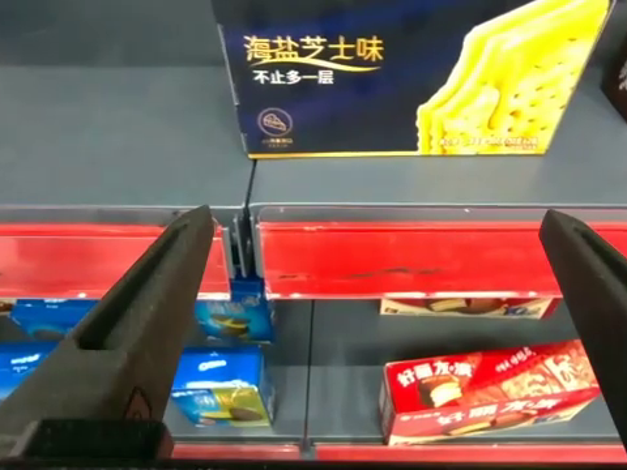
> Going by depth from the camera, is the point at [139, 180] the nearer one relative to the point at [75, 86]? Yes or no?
yes
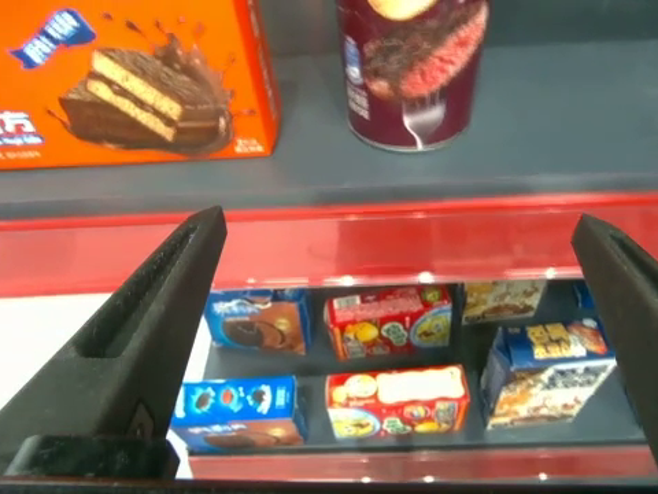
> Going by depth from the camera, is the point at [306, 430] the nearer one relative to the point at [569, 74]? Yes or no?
no
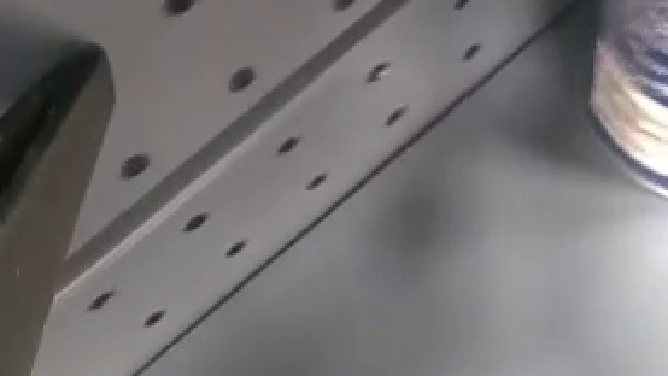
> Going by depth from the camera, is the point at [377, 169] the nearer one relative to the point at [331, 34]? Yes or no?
no
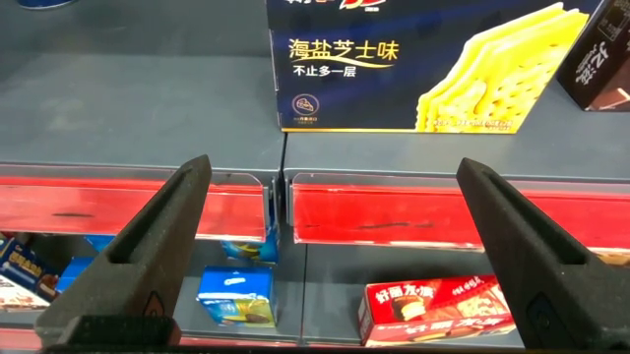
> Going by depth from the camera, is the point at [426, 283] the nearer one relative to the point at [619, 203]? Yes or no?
no
